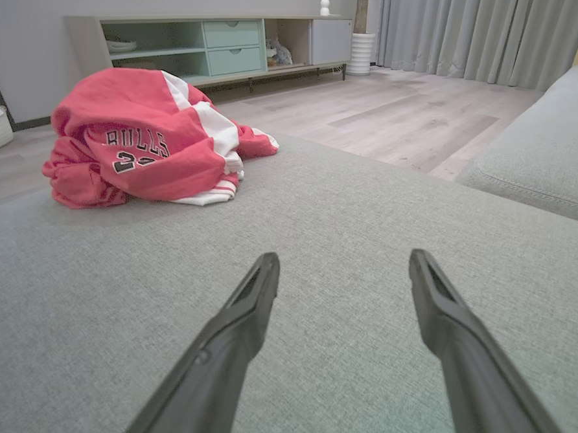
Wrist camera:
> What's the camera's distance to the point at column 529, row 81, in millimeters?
2824 millimeters
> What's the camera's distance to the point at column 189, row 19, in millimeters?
1923 millimeters
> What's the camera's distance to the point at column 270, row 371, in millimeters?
169 millimeters
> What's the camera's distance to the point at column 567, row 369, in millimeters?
142 millimeters
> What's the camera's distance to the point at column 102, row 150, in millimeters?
313 millimeters
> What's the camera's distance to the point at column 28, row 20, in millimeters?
1762 millimeters
